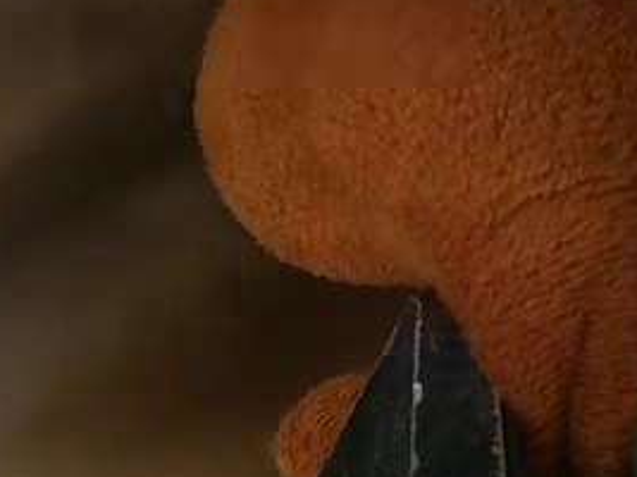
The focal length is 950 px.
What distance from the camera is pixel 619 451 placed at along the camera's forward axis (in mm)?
70

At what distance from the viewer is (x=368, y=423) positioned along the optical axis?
0.07m

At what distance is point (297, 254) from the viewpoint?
0.12 metres

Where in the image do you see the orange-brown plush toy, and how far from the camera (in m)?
[506,87], 0.071 m

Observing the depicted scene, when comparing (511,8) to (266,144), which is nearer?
(511,8)

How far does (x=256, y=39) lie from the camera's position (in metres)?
0.10

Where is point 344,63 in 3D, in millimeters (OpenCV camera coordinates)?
(3, -16, 85)

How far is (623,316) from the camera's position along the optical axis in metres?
0.07

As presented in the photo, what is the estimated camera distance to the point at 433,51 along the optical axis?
0.08 metres

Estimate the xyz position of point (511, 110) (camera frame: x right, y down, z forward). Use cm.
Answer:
(1.5, -1.0, 7.0)

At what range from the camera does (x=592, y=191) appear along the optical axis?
0.07 metres

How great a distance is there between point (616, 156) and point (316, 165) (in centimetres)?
3.4

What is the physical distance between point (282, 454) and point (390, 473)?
6.4 centimetres

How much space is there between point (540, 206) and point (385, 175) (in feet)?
0.06

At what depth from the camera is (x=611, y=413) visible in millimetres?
68
